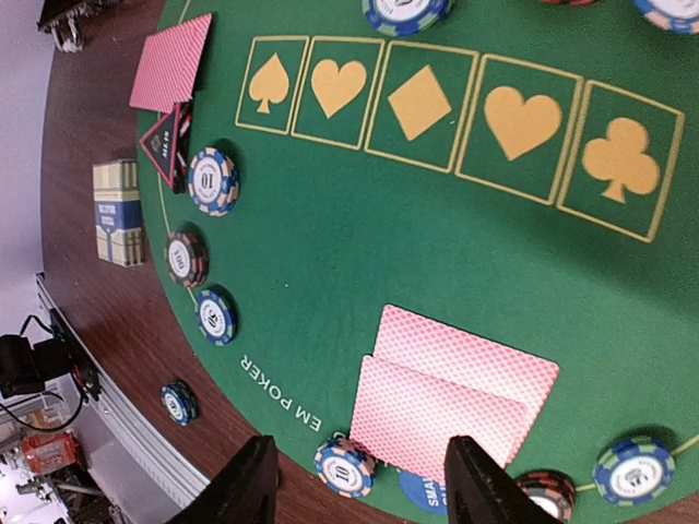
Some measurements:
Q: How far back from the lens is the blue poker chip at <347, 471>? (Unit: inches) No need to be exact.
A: 8
